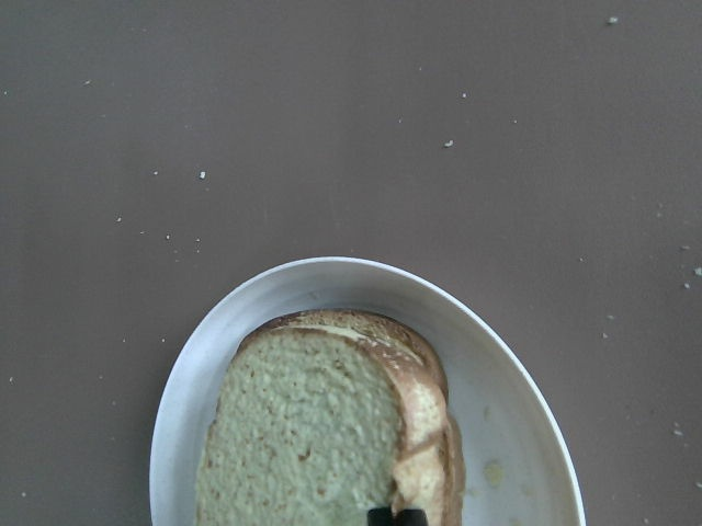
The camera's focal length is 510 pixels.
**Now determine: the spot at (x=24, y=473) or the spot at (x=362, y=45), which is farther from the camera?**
spot at (x=24, y=473)

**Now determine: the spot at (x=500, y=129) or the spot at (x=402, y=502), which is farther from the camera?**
spot at (x=500, y=129)

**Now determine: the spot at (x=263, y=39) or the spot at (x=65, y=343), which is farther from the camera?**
spot at (x=65, y=343)

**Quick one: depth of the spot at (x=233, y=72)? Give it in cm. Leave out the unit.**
30.3

